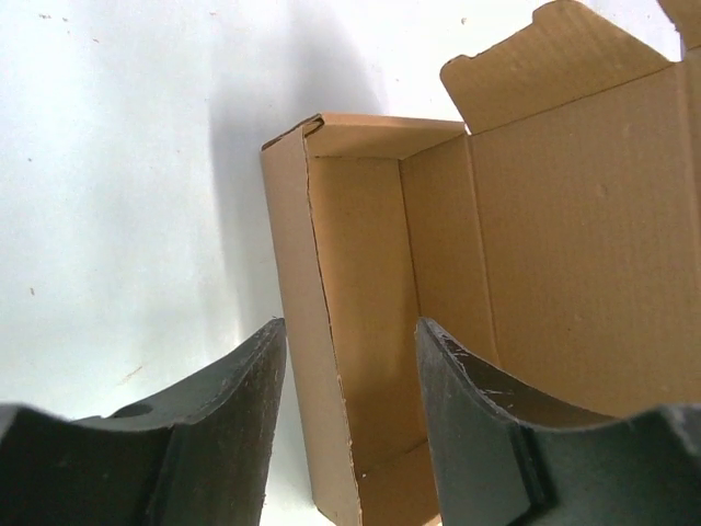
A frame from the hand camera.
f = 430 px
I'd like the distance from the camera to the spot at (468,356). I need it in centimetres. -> 10.7 centimetres.
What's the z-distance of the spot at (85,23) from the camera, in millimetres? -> 160 millimetres.
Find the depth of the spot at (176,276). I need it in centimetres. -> 17.7 centimetres.
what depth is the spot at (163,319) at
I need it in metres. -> 0.173 metres.
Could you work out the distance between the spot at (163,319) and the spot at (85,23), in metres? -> 0.117 metres.
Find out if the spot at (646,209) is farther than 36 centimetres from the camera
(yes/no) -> No.
